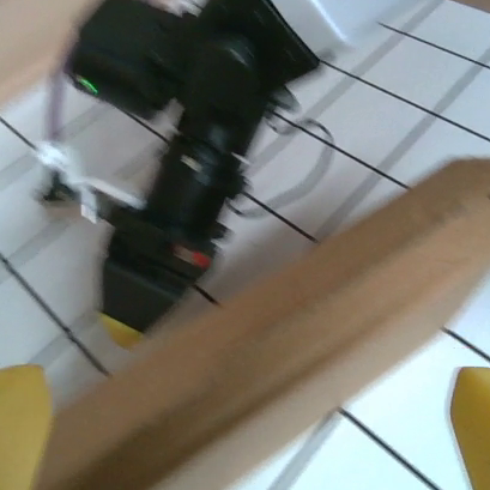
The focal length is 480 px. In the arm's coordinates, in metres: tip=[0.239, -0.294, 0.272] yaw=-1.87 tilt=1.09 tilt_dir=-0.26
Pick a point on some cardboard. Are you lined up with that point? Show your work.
Cardboard: at (235, 382)
Going straight down, the gripper lands: below the image
Gap right in the image ~ -0.012 m
Gap up in the image ~ 0.031 m
Image right, in the arm's axes = (cos(yaw), sin(yaw)) = (cos(-1.87), sin(-1.87)) = (-0.295, -0.956)
Image up, in the arm's axes = (-sin(yaw), cos(yaw)) = (0.956, -0.295)
Move = gap right * image right + gap up * image up = -0.012 * (-0.295, -0.956) + 0.031 * (0.956, -0.295) = (0.033, 0.002) m
Goal = tip + move = (0.239, -0.294) + (0.033, 0.002) = (0.272, -0.292) m
Distance to move = sqrt(0.033**2 + 0.002**2) = 0.033 m
Lined up (within 0.02 m)? 0.033 >= 0.02, so no
